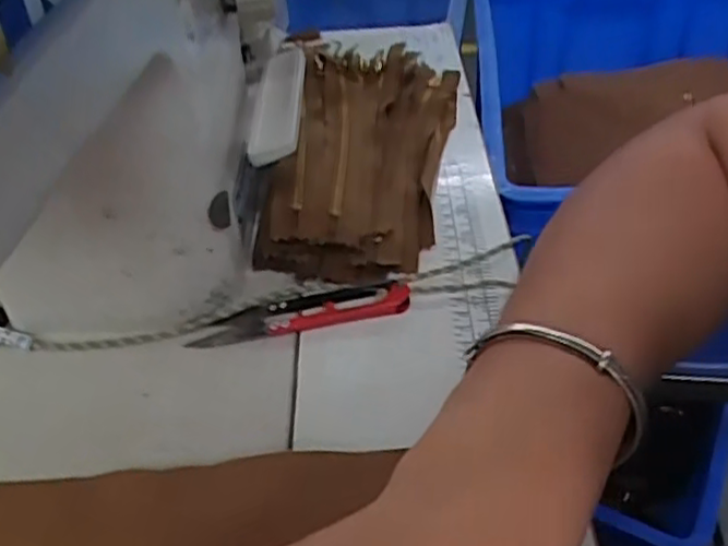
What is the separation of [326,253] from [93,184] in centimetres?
12.2

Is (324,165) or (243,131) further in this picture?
(324,165)

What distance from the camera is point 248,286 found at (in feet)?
1.266

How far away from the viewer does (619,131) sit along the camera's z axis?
90.1cm

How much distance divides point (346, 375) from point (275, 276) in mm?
83

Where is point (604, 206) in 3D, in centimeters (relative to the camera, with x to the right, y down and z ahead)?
(9.4, -2.6, 28.9)

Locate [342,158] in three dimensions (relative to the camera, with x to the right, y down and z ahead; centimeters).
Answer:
(-1.3, -6.7, 43.3)

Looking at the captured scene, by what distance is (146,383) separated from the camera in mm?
330

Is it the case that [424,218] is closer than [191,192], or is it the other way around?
[191,192]

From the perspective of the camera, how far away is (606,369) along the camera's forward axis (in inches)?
9.23

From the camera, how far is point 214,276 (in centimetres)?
35.4

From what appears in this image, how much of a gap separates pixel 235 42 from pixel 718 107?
0.798 feet

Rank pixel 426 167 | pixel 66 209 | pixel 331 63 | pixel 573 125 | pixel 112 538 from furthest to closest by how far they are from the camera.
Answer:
1. pixel 573 125
2. pixel 331 63
3. pixel 426 167
4. pixel 66 209
5. pixel 112 538

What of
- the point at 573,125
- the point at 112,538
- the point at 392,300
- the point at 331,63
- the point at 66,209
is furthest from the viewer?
the point at 573,125

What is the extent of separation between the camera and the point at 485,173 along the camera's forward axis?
45.1 centimetres

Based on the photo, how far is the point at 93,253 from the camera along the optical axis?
32.8 centimetres

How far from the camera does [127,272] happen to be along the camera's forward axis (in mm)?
333

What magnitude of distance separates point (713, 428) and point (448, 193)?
506 millimetres

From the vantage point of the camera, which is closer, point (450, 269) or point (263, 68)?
point (450, 269)

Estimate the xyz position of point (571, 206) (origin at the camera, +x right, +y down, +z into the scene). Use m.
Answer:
(0.087, -0.028, 0.311)

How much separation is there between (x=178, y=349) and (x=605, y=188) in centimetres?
20.2

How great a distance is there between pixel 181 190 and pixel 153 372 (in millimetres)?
84

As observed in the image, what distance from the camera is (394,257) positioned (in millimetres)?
377
